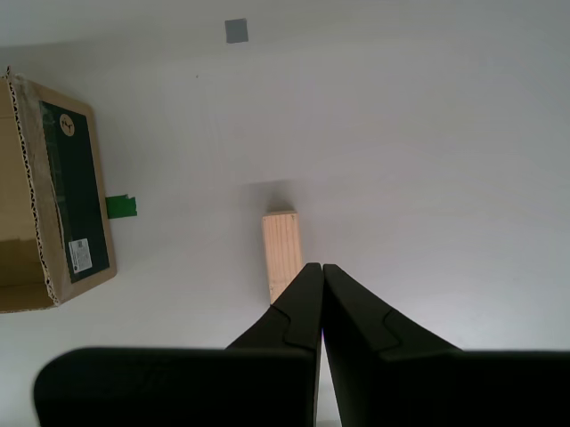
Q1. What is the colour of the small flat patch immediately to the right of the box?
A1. The small flat patch is green.

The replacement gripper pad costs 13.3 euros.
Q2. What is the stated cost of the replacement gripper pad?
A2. 13.3 euros

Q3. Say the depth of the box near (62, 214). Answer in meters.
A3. roughly 0.317 m

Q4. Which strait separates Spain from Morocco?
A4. The Strait of Gibraltar separates Spain from Morocco.

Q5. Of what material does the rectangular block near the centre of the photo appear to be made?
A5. The block appears to be made of wood.

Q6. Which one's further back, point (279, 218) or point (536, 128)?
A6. point (536, 128)

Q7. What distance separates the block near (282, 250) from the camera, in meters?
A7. roughly 0.348 m

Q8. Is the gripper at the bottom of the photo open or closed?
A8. It appears closed.

